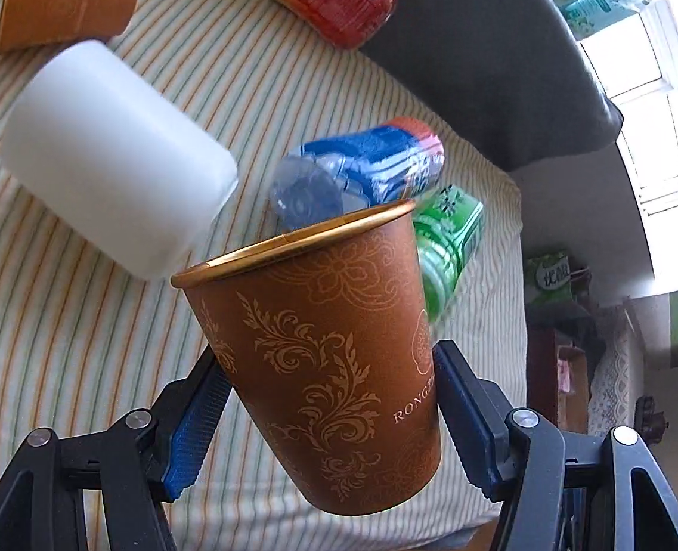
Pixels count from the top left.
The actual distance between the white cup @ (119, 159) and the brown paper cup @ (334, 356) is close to 10.3 centimetres.
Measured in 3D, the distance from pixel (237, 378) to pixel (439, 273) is 15.8 centimetres.
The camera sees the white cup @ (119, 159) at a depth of 11.1 centimetres.
